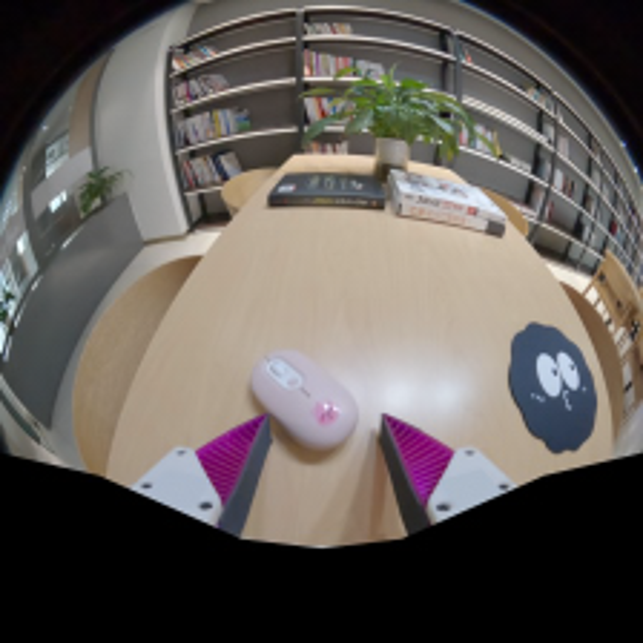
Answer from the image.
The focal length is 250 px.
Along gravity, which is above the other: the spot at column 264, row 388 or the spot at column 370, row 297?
the spot at column 264, row 388

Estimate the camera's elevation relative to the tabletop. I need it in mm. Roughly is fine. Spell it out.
two hundred nine millimetres

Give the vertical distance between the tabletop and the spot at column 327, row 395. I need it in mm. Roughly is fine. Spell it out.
thirty-five millimetres

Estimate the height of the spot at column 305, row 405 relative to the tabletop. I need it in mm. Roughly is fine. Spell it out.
thirty-three millimetres

